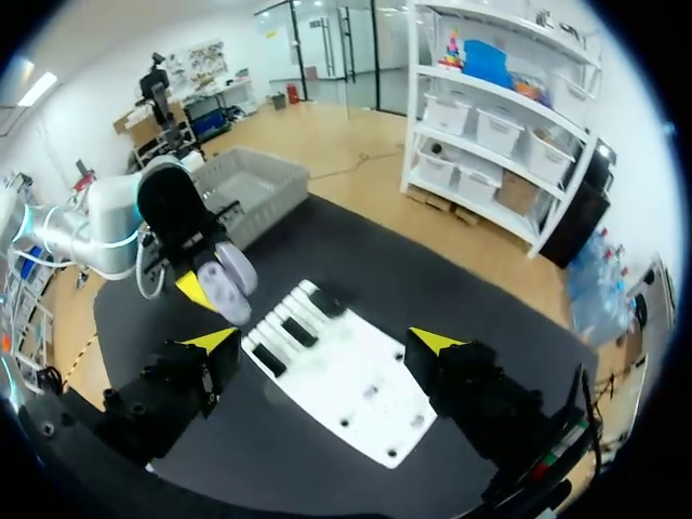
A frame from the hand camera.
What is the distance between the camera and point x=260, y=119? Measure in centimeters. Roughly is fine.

It's roughly 332cm from the lens.

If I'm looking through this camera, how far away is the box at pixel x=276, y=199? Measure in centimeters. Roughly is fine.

Somewhere near 45cm.

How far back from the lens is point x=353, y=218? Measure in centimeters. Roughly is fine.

48cm or so.

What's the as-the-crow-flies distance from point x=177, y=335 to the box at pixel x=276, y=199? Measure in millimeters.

The distance is about 336mm.

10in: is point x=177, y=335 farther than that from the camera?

yes

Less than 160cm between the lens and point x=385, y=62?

no

